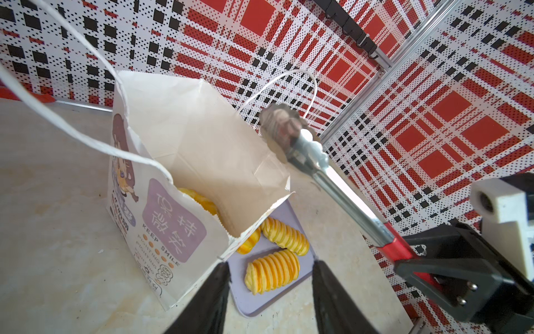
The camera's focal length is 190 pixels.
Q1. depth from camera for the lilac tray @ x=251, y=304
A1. 0.383 metres

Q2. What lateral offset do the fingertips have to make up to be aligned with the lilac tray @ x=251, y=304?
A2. left 0.038 metres

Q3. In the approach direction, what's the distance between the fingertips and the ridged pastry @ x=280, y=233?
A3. 0.287 metres

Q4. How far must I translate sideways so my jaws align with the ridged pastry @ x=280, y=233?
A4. right 0.029 metres

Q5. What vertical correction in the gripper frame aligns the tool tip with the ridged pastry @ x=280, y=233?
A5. down 0.266 metres

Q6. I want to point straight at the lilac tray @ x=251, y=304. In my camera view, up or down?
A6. down

